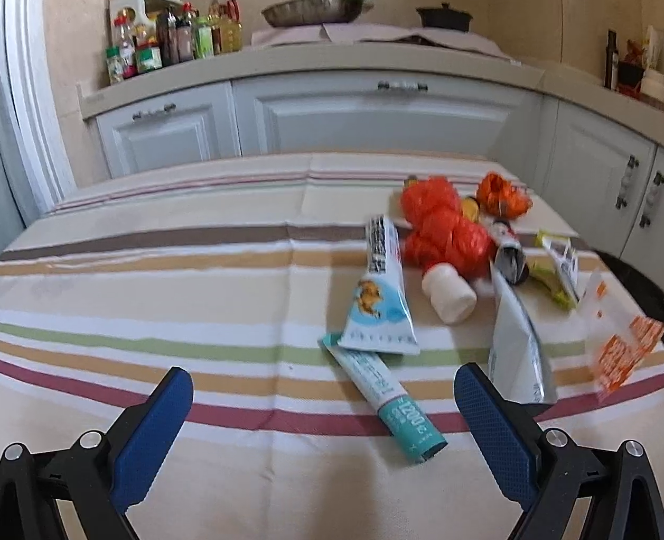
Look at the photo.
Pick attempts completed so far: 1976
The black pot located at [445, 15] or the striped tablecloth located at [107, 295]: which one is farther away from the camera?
black pot
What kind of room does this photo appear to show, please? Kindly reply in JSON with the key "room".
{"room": "kitchen"}
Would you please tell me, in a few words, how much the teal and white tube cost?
Sorry, the photo can't show that.
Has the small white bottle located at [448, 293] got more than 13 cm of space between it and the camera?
Yes
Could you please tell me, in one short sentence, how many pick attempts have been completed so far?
So far, 1976 pick attempts have been completed.
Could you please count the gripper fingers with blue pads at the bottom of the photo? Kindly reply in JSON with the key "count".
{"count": 2}
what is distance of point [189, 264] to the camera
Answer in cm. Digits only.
25
